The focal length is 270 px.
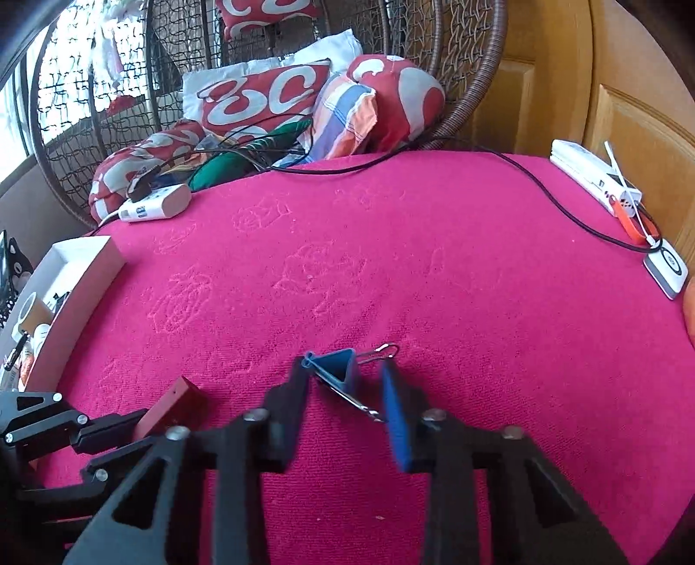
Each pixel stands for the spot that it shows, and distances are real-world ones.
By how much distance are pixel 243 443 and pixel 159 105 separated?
0.94m

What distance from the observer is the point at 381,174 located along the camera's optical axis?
10.47 inches

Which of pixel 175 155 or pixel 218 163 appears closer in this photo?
pixel 218 163

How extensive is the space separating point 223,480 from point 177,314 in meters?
0.16

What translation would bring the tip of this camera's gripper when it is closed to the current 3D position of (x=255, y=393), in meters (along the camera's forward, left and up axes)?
(0.001, 0.049, -0.016)

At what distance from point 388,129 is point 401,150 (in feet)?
0.12

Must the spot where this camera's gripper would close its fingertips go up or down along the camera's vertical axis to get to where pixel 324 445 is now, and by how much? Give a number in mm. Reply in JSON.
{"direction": "down", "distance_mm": 33}

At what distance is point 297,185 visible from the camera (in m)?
0.27

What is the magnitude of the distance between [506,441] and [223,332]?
0.16 metres

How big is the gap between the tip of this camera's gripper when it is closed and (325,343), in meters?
0.02

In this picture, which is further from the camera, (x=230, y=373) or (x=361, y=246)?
(x=361, y=246)

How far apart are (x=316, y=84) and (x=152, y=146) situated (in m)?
0.44

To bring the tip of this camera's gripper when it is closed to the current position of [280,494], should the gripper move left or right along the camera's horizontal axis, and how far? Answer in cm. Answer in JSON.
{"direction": "left", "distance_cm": 3.1}

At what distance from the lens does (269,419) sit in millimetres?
74

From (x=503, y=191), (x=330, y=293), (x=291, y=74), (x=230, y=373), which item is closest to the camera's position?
(x=230, y=373)

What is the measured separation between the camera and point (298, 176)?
0.29m

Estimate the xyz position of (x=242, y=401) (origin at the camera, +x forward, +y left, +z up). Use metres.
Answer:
(0.127, 0.054, -0.057)

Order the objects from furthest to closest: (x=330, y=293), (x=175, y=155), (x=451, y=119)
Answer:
1. (x=175, y=155)
2. (x=451, y=119)
3. (x=330, y=293)

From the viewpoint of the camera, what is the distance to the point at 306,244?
7.99 inches

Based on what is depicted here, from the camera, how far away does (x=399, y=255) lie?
182mm

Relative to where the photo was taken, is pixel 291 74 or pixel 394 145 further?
pixel 291 74

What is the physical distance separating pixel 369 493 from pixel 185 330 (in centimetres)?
15.4

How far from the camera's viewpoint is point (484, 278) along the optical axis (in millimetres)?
160

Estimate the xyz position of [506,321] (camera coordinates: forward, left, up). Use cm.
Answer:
(13.7, -9.5, -1.6)

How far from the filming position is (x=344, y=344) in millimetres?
144

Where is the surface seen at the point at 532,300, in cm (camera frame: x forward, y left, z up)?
(14.3, -12.1, -0.4)

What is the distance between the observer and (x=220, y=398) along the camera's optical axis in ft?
0.42
